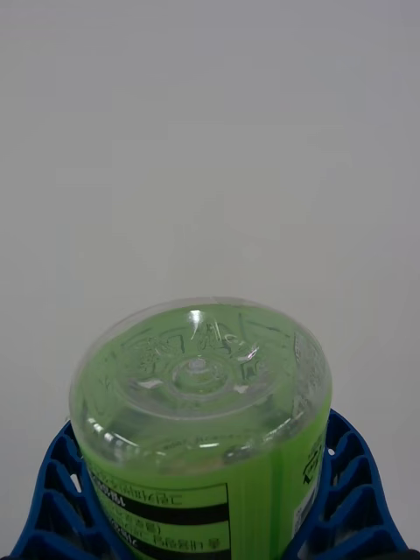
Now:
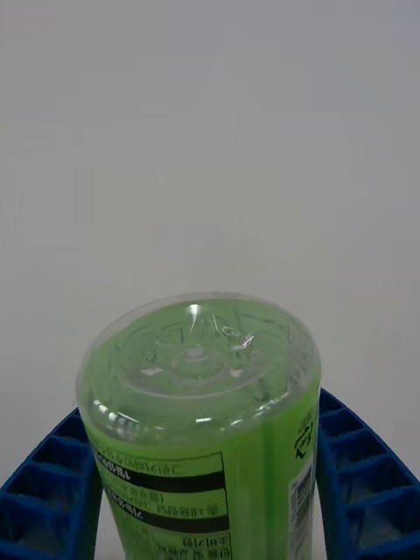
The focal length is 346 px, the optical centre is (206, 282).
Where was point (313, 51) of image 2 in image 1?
[289, 60]
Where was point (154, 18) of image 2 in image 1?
[132, 20]
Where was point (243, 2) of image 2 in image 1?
[221, 9]
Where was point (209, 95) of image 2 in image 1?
[186, 100]
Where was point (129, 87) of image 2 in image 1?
[106, 87]
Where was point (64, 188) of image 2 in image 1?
[37, 187]
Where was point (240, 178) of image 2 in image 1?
[215, 183]
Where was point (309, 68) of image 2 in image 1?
[284, 77]
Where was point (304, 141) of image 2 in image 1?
[279, 148]
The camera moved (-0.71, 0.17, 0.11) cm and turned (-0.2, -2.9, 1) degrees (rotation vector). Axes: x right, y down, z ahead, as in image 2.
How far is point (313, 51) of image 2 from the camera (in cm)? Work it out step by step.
Match in image 1: (289, 60)
Lens distortion: too large to triangulate
Estimated depth ≈ 25.4 cm
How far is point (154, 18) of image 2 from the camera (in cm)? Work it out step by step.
Match in image 1: (132, 20)
Lens distortion: too large to triangulate
Estimated depth ≈ 25.7 cm
